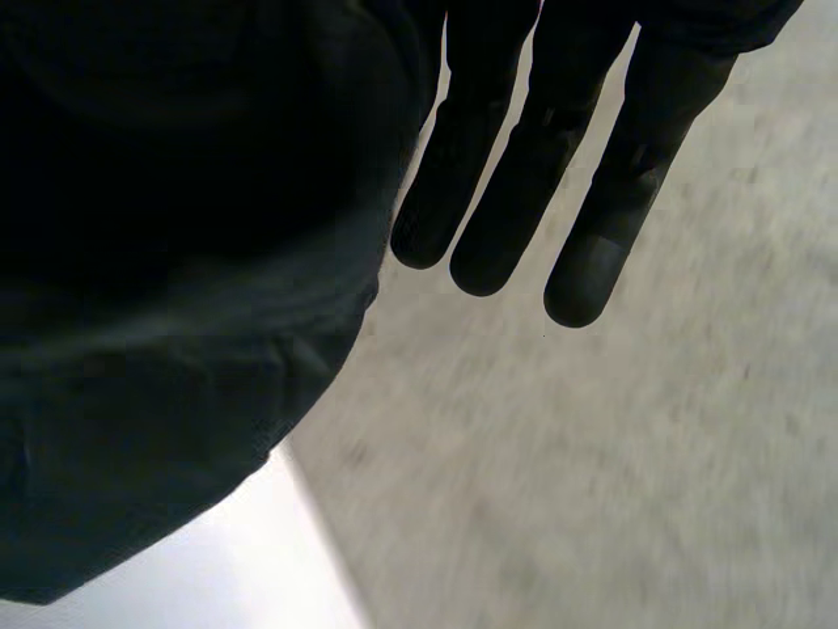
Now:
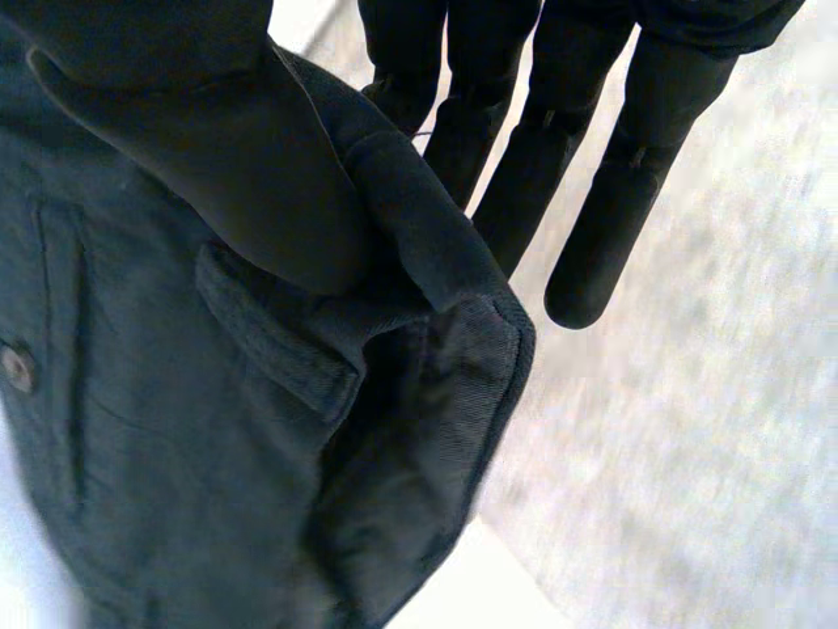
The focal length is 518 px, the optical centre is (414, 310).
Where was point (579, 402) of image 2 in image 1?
[460, 360]
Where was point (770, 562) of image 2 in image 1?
[627, 578]
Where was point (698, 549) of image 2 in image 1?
[552, 552]
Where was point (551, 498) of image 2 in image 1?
[400, 466]
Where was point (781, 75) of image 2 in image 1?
[749, 65]
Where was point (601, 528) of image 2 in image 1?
[448, 511]
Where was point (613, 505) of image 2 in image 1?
[468, 485]
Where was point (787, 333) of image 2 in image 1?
[700, 325]
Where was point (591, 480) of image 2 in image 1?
[450, 452]
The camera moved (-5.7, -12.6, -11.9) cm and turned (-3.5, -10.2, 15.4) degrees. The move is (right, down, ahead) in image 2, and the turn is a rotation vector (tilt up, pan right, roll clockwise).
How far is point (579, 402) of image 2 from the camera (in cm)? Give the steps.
In image 1: (460, 360)
Lens distortion: small
With the camera's turn undone = (460, 360) rotated by (3.5, 10.2, -15.4) degrees = (562, 303)
Shift in y = 303 - 402 = -99 px
Pixels from centre = 303 - 310 = -7 px
Depth = (focal length × move down - pixels from centre × move ahead) / shift = (518 × (-12.6) - (-7) × (-11.9)) / (-99) = (-6526.8 - 83.3) / (-99) = -6610.1 / (-99) = 66.8 cm
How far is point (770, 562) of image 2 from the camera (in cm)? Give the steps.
In image 1: (627, 578)
Lens distortion: small
With the camera's turn undone = (627, 578) rotated by (3.5, 10.2, -15.4) degrees = (803, 482)
Shift in y = 482 - 562 = -80 px
Pixels from centre = 482 - 310 = 172 px
Depth = (focal length × move down - pixels from centre × move ahead) / shift = (518 × (-12.6) - 172 × (-11.9)) / (-80) = (-6526.8 - (-2046.8)) / (-80) = -4480 / (-80) = 56.0 cm
